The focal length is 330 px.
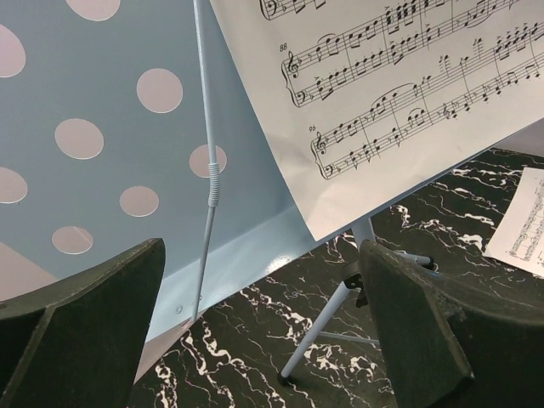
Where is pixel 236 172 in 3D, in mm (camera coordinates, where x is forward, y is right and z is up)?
(184, -16, 19)

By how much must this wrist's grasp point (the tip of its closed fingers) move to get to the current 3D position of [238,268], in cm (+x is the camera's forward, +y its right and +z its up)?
(5.2, -1.5, -1.9)

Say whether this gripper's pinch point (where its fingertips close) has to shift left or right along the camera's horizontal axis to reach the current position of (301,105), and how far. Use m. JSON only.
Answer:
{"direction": "right", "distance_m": 0.019}

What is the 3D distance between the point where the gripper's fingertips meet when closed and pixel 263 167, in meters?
0.057

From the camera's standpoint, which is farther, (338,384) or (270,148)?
(338,384)

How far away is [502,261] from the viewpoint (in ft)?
1.874

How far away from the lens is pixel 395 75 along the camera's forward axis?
17.0 cm

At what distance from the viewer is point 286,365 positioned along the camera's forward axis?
0.534 m

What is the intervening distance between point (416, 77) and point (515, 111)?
0.067 m

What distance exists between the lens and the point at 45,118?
14.0 centimetres

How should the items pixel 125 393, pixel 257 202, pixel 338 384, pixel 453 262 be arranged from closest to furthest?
1. pixel 125 393
2. pixel 257 202
3. pixel 338 384
4. pixel 453 262

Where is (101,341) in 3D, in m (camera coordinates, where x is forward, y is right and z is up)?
(0.093, -0.046, -0.038)

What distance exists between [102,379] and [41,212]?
0.107 metres

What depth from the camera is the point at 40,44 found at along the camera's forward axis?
125 mm

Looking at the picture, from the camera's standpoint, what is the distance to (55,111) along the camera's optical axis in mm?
140

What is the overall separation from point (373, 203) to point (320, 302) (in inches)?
19.97

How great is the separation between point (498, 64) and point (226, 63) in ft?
0.501

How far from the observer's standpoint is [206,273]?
0.204 meters

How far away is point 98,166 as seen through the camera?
16.0cm

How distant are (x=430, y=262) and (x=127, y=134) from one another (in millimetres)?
598

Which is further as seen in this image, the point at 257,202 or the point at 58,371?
the point at 257,202

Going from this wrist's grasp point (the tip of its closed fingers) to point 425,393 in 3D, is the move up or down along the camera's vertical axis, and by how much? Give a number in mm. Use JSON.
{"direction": "down", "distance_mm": 32}

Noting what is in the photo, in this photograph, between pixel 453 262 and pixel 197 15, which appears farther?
pixel 453 262

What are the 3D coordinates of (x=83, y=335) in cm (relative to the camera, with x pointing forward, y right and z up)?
(8.4, -4.6, -3.3)

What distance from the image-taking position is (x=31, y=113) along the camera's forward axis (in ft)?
0.451

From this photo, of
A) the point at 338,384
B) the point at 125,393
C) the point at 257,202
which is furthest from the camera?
the point at 338,384

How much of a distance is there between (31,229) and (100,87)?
0.276 ft
